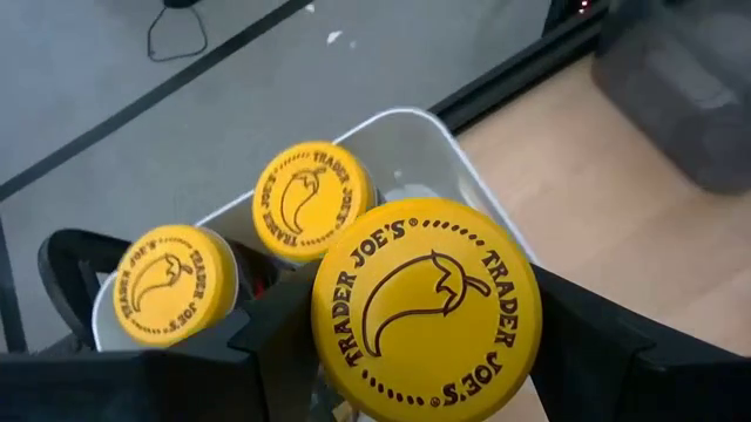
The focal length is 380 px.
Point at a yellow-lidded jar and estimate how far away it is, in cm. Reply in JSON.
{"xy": [313, 194], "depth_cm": 14.4}
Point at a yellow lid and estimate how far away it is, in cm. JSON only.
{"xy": [426, 311], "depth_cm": 7.5}
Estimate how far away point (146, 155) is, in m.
1.393
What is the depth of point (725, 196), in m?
0.220
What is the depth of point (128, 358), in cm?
3.5
